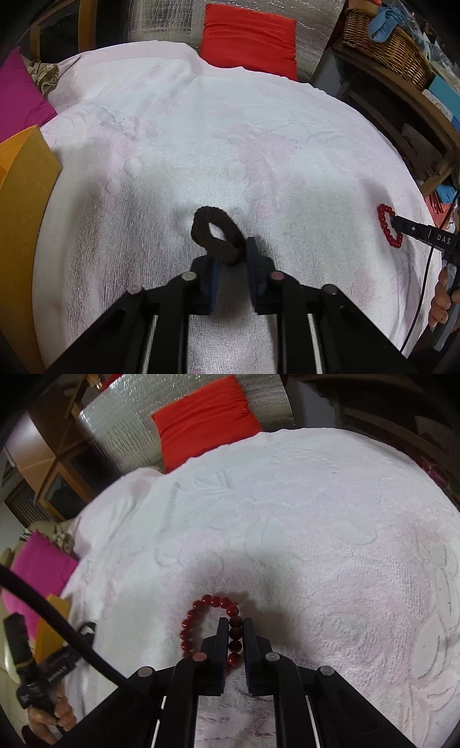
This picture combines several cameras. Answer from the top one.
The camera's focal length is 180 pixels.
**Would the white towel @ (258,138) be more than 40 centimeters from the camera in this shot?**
Nope.

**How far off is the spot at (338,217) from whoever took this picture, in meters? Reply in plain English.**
Looking through the camera, the spot at (338,217) is about 0.157 meters away.

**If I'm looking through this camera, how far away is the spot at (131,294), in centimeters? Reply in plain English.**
In camera coordinates, the spot at (131,294) has a depth of 6.2 centimeters.

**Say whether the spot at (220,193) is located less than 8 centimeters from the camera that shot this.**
Nope.

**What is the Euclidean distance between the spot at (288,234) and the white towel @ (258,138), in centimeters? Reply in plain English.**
The 3D distance between the spot at (288,234) and the white towel @ (258,138) comes to 11.6 centimeters.

